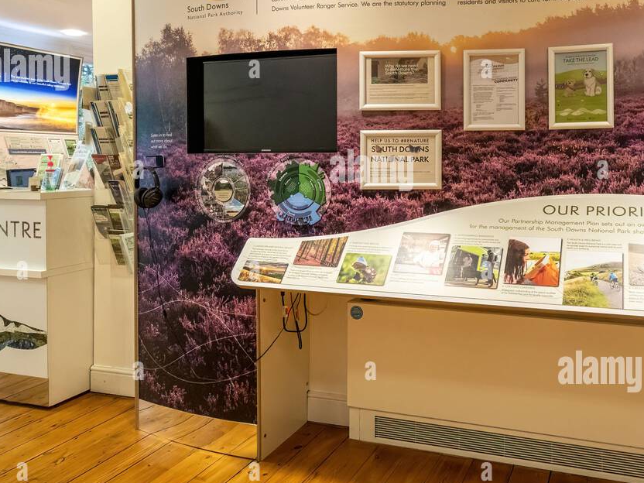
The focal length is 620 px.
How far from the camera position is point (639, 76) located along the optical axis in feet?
7.81

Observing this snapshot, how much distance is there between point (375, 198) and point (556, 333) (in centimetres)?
99

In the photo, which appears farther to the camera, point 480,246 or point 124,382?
point 124,382

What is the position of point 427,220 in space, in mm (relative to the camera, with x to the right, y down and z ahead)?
(464, -94, 2667)

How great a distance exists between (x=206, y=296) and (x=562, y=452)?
1.81m

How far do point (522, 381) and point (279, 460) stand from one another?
1.17 m

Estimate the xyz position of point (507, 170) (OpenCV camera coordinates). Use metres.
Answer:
(0.80, -0.31, 2.59)

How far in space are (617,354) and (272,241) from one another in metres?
1.59

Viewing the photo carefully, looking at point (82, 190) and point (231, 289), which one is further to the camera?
point (82, 190)

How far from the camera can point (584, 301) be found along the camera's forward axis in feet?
7.11

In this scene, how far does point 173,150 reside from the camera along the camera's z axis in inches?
124

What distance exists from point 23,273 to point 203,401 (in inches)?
51.4

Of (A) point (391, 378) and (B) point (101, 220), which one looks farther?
(B) point (101, 220)

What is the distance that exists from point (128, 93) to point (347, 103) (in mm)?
1444

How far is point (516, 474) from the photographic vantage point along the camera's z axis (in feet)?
9.00

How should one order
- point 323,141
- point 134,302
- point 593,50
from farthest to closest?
point 134,302, point 323,141, point 593,50

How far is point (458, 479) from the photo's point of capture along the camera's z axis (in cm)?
272

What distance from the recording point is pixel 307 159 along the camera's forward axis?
290 cm

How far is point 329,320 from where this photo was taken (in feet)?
10.7

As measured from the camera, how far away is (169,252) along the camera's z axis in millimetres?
3214

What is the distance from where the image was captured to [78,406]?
146 inches

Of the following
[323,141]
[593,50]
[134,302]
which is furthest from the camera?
[134,302]

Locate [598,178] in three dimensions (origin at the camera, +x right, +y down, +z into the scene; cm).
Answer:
(115, -26, 246)
